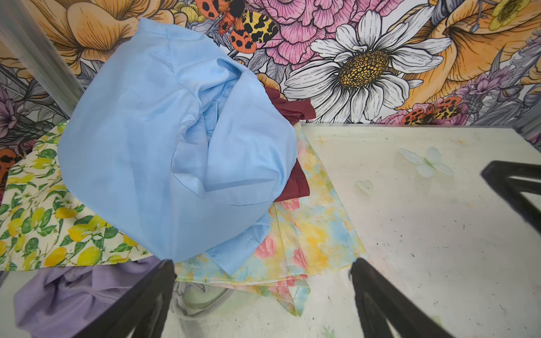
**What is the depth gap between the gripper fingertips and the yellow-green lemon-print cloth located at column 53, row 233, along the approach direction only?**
11.6 cm ahead.

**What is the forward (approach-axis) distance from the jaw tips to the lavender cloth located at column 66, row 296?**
7.7 cm or so.

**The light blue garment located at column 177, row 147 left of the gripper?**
Yes

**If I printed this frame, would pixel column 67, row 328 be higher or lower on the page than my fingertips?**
In the frame, pixel column 67, row 328 appears lower than the fingertips.

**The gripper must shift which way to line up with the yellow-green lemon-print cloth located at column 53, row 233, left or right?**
Should be left.

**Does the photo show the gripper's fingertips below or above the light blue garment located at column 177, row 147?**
In the photo, the gripper's fingertips are below the light blue garment located at column 177, row 147.

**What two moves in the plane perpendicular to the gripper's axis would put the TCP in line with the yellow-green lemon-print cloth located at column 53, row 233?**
You'd move 25.9 cm to the left and 9.2 cm down.

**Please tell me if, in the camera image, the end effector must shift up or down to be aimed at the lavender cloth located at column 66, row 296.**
It's down.

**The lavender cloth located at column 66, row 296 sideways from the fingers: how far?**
Around 23.4 cm to the left.

